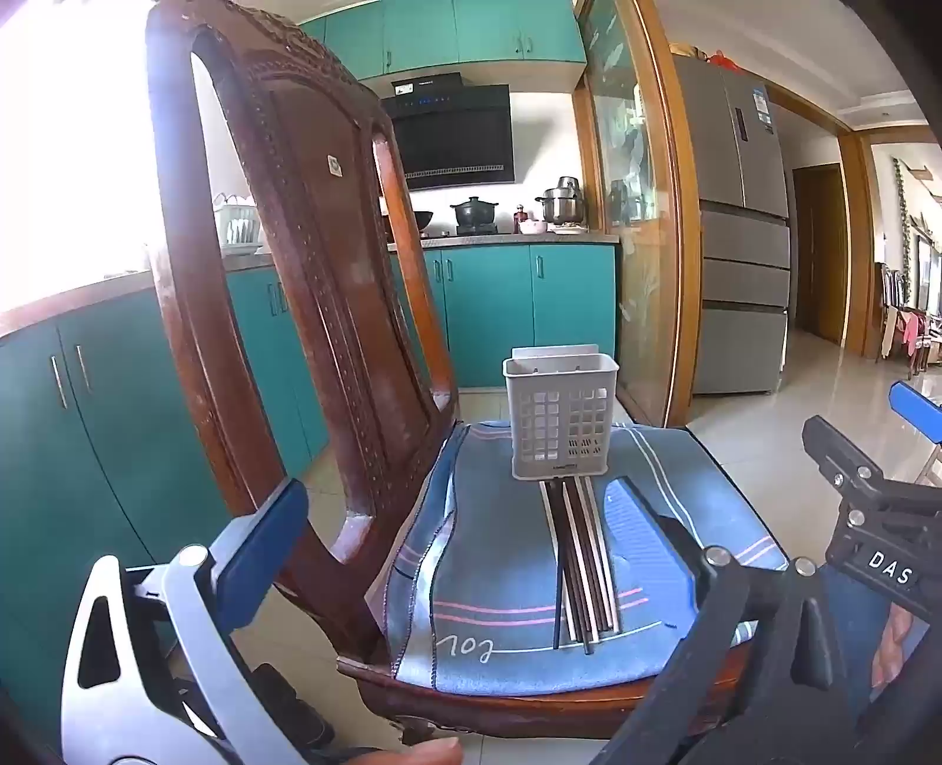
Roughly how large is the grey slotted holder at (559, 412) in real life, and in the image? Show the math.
True size ≈ 17.3 cm
Edge pixels: (559, 347), (565, 476)
Size in pixels = √((565 - 559)² + (476 - 347)²) = 129 px
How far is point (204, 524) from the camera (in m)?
0.667
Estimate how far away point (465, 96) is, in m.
1.414
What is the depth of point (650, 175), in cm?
102.4
